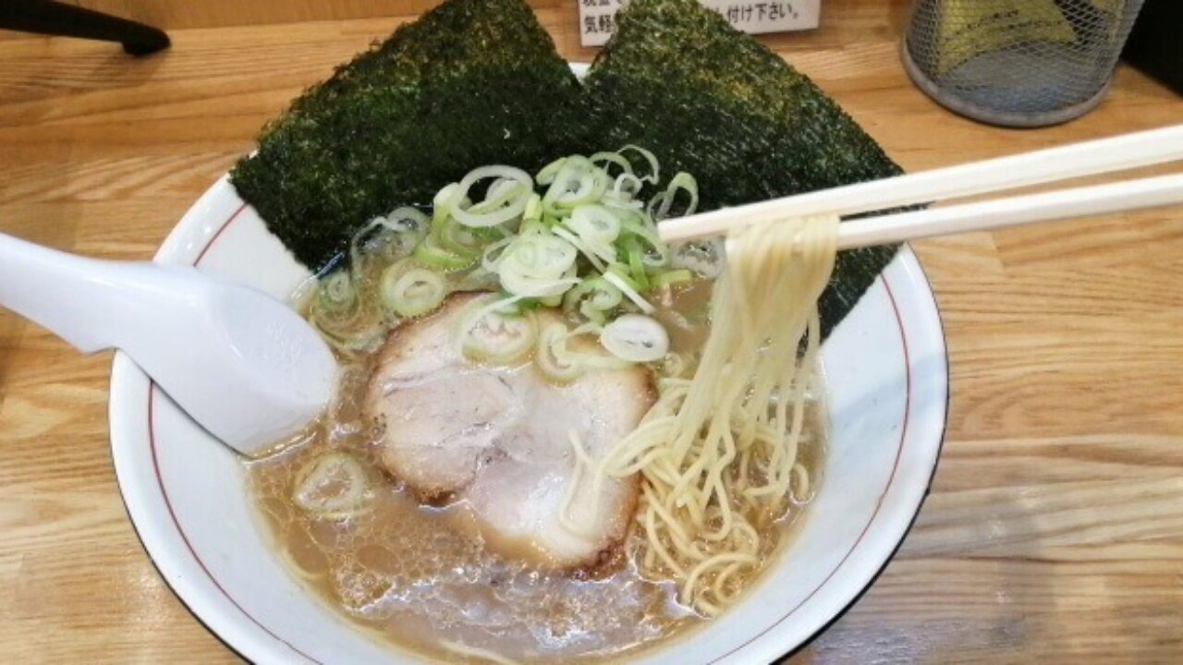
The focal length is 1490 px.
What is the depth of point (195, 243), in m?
0.396
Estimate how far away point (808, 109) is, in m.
0.399
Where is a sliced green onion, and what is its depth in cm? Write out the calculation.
Pixel: (495, 199)
Edge pixels: (448, 213), (532, 182)
Apparent size = sqrt((532 - 448)^2 + (213 - 182)^2) = 90 px
True size: about 2.6 cm
Distance from the camera = focal length * true size / apparent size = 1490 * 2.6 / 90 = 43.0 cm
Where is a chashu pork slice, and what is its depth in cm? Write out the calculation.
Pixel: (507, 441)
Edge pixels: (377, 361), (630, 520)
Apparent size = sqrt((630 - 377)^2 + (520 - 361)^2) = 299 px
True size: about 8.1 cm
Distance from the camera = focal length * true size / apparent size = 1490 * 8.1 / 299 = 40.4 cm
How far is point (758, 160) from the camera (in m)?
0.414
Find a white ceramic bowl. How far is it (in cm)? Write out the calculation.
Pixel: (761, 627)
Edge pixels: (122, 479), (932, 467)
Apparent size = sqrt((932 - 122)^2 + (479 - 467)^2) = 810 px
True size: about 19.4 cm
Distance from the camera = focal length * true size / apparent size = 1490 * 19.4 / 810 = 35.7 cm
